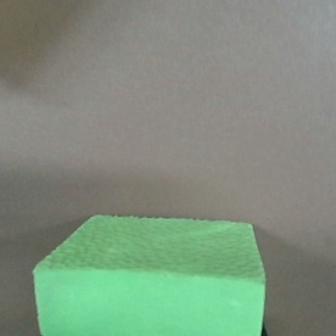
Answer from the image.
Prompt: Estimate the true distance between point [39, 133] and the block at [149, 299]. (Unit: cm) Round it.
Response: 9 cm

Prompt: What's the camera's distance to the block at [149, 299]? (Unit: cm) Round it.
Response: 12 cm

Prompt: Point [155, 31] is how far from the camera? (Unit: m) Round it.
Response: 0.17 m

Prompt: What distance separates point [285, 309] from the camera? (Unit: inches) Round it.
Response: 7 in

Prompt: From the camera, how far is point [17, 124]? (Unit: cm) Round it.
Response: 18 cm

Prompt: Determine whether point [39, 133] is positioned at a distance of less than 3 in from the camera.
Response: nope

